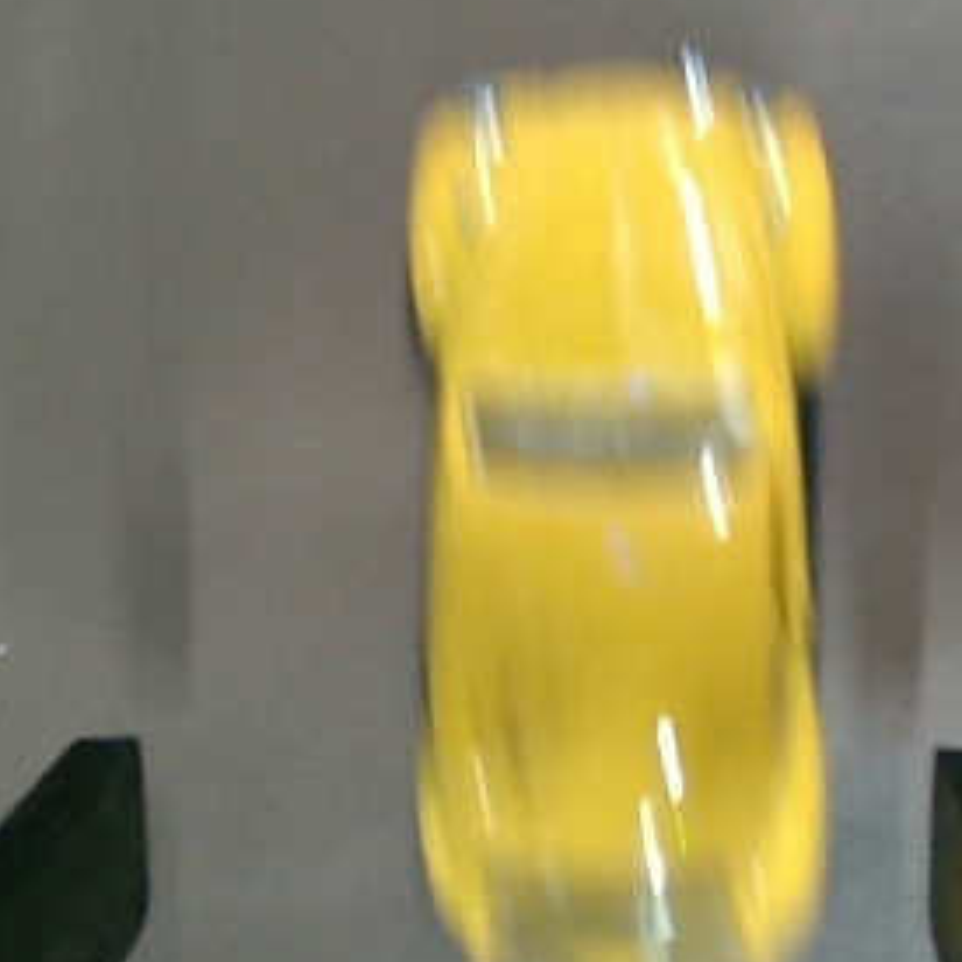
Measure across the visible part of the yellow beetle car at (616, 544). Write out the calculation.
Actual size ≈ 3.9 cm
Edge pixels: (433, 548), (811, 541)
Size in the image = √((811 - 433)² + (548 - 541)²) = 378 px
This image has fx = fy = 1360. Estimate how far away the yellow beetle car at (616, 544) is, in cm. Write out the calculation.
Depth = focal length · actual size / size in the image = 1360 · 3.9 / 378 = 14.0 cm
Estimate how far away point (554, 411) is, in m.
0.14
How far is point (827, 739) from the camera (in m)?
0.17
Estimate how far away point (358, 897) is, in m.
0.17
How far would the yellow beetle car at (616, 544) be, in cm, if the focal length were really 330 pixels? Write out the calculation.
Depth = focal length · actual size / size in the image = 330 · 3.9 / 378 = 3.4 cm
